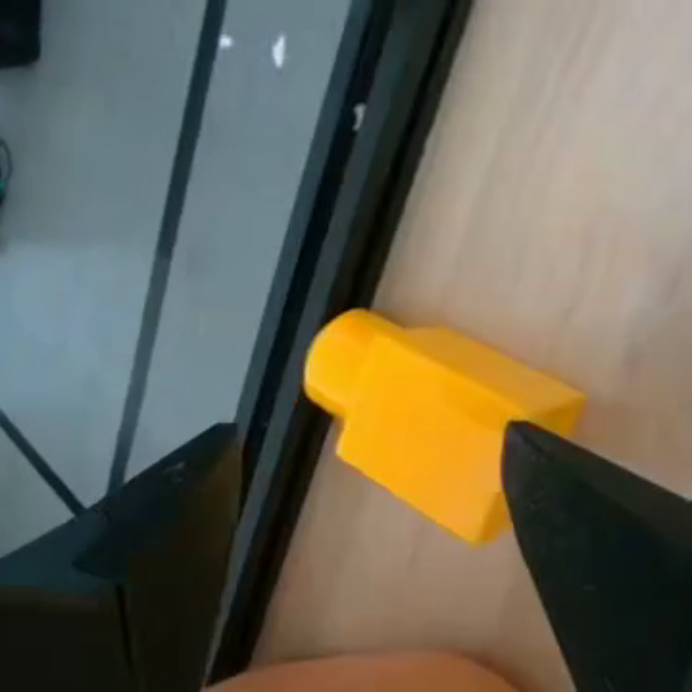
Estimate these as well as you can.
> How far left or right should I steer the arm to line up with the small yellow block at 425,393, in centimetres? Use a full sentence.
Compared with the fingertips, the small yellow block at 425,393 sits off to the side by 1.1 cm to the right.
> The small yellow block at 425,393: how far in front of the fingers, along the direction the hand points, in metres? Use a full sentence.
For the fingertips to be even with the small yellow block at 425,393, the arm must advance 0.018 m.
